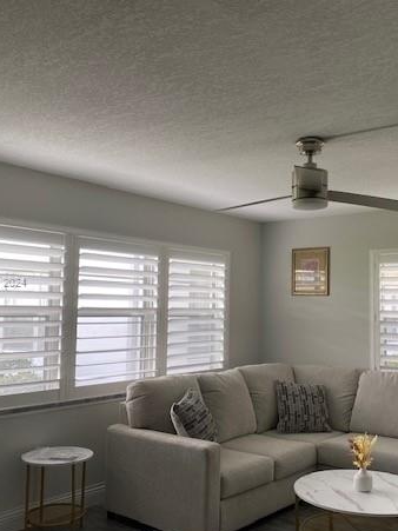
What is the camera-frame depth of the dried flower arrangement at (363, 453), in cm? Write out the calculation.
Edge pixels: (363, 433), (363, 469)
True span parallel to the image plane ≈ 21.7 cm
Apparent span = 469 − 433 = 36 px
Focal length ≈ 560 px
Depth = focal length × true span ÷ apparent span = 560 × 21.7 ÷ 36 = 337.6 cm
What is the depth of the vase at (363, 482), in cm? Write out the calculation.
Edge pixels: (363, 468), (363, 492)
True span parallel to the image plane ≈ 14.2 cm
Apparent span = 492 − 468 = 24 px
Depth = focal length × true span ÷ apparent span = 560 × 14.2 ÷ 24 = 331.3 cm
